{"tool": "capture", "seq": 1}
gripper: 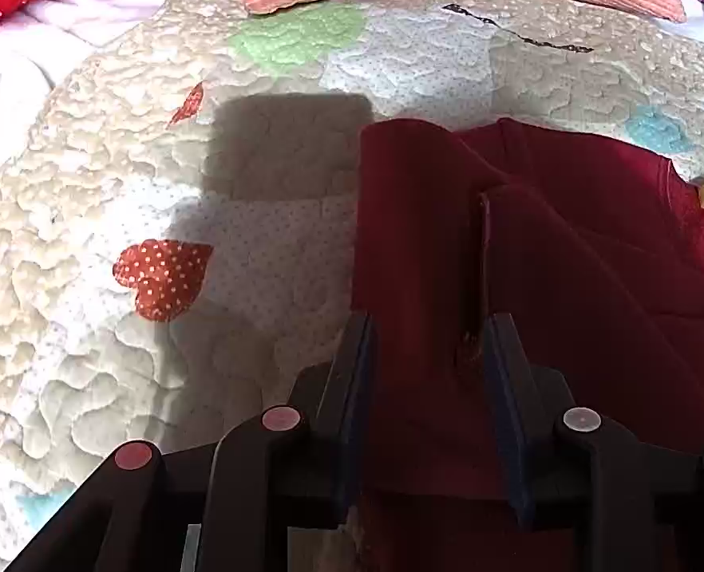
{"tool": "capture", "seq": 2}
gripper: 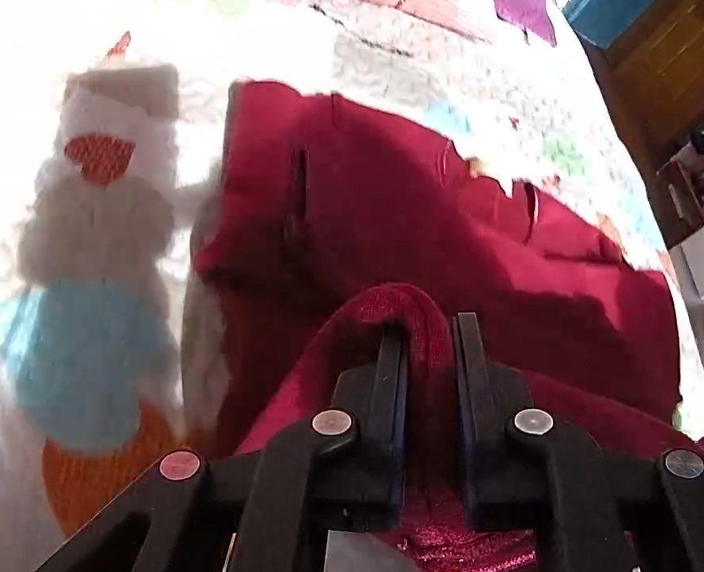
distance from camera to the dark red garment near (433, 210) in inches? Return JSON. {"estimate_in": 13.4}
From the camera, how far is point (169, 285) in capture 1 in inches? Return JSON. {"estimate_in": 8.0}
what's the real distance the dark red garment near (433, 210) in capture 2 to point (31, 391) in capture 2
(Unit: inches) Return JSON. {"estimate_in": 10.9}
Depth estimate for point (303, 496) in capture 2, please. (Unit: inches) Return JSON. {"estimate_in": 2.6}
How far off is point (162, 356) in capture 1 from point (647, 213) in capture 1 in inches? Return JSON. {"estimate_in": 9.7}
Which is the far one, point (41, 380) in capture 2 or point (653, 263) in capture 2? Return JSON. {"estimate": "point (653, 263) in capture 2"}
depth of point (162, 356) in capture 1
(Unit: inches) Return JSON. {"estimate_in": 7.4}
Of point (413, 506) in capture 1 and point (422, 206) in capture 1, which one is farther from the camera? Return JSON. {"estimate": "point (422, 206) in capture 1"}
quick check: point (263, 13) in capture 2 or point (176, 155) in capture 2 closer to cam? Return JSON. {"estimate": "point (176, 155) in capture 2"}
